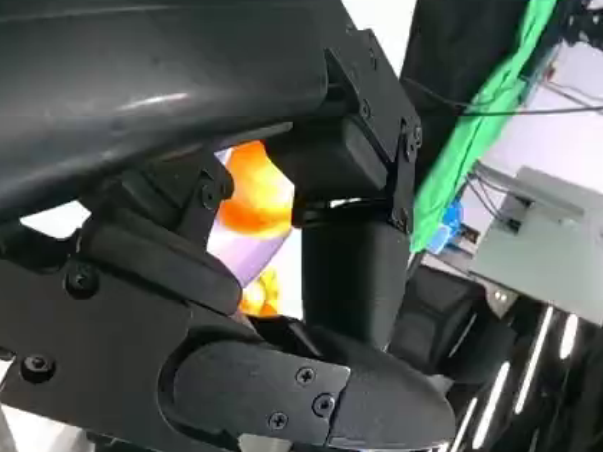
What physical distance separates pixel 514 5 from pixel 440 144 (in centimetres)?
25.9

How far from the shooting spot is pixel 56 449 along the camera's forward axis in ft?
1.229

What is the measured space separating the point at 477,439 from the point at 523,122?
12.035ft

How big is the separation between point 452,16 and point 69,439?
2.504ft

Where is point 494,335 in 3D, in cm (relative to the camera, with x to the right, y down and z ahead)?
(72.2, 41.0, 205.9)

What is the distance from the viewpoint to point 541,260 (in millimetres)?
1434

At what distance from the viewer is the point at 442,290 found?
81.18 inches

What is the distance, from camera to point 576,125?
2087mm

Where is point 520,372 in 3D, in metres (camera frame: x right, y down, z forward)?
(1.935, 1.300, 4.829)

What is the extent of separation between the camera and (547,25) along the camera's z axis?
1.144 meters

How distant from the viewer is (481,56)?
0.871 metres

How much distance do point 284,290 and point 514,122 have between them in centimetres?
177.0

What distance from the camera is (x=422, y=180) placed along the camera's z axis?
1.037m

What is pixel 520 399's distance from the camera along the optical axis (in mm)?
4781

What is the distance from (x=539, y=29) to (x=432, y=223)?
0.402 metres

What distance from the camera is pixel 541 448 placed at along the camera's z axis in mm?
4337

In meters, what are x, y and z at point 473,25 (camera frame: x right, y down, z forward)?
(0.258, -0.303, 0.848)
